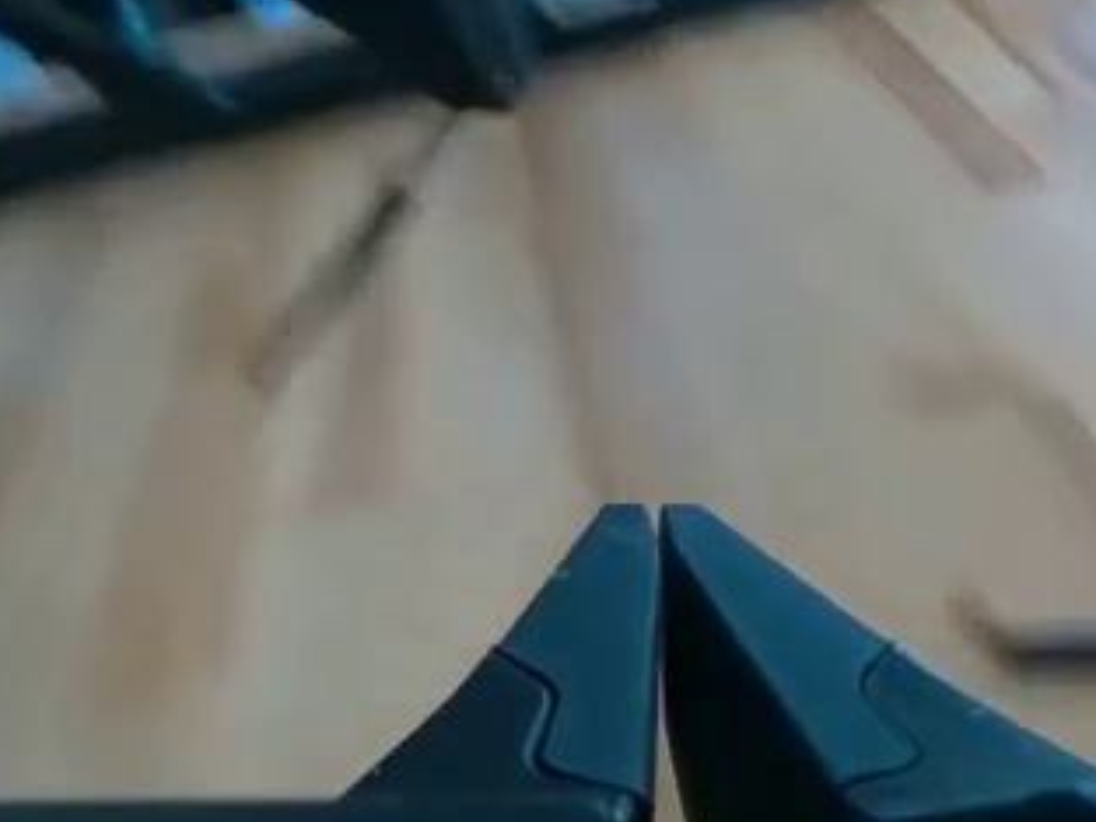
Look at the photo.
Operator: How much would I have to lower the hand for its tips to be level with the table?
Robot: The tips are 12.3cm up.
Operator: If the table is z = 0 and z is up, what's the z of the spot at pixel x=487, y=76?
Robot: Its height is 13.4cm.
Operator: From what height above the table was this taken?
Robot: It's 20.4cm up.
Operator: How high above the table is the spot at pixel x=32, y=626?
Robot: It's 0.0cm up.
